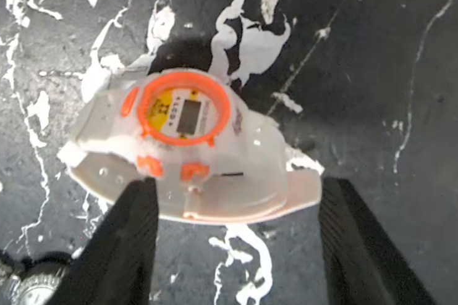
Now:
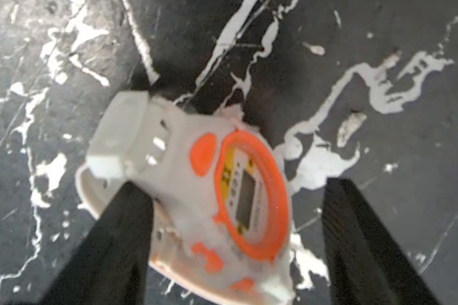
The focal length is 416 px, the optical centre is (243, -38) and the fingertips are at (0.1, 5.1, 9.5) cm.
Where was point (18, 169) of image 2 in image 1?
[14, 114]
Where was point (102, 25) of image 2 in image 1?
out of view
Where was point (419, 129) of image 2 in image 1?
out of view
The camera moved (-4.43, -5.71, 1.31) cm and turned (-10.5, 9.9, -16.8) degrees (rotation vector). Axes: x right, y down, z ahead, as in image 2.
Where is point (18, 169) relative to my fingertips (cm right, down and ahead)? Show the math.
In image 1: (14, 114)
Lens distortion: small
Corrected for the turn = (14, 114) rotated by (10.5, -9.9, 16.8) degrees = (-107, -42)
Shift in y = -42 − 169 = -211 px
Pixels from centre = -42 − (-38) = -4 px
Depth = (focal length × move down − pixels from centre × move ahead) / shift = (416 × (-5.71) − (-4) × 1.31) / (-211) = (-2375.36 − (-5.24)) / (-211) = -2370.12 / (-211) = 11.2 cm
Right of the camera ≈ -6.1 cm
Down from the camera ≈ 5.2 cm
From the fingertips = (right, down, depth) − fingertips = (-6.1, 5.2, 11.2) − (0.1, 5.1, 9.5) = (-6.2, 0.1, 1.7) cm
If I closed now, would that point be between the fingertips? no
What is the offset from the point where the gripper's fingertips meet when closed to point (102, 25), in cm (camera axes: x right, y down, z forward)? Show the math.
In image 1: out of view, so can't triangulate
Depth ≈ 10.3 cm
Right of the camera = (x − centre x) × depth / focal length = (102 − 243) × 10.3 / 416 = -3.5 cm
Down from the camera = (y − centre y) × depth / focal length = (25 − (-38)) × 10.3 / 416 = 1.6 cm
From the fingertips = (right, down, depth) − fingertips = (-3.5, 1.6, 10.3) − (0.1, 5.1, 9.5) = (-3.6, -3.5, 0.8) cm
If I closed now, would that point be between the fingertips? no
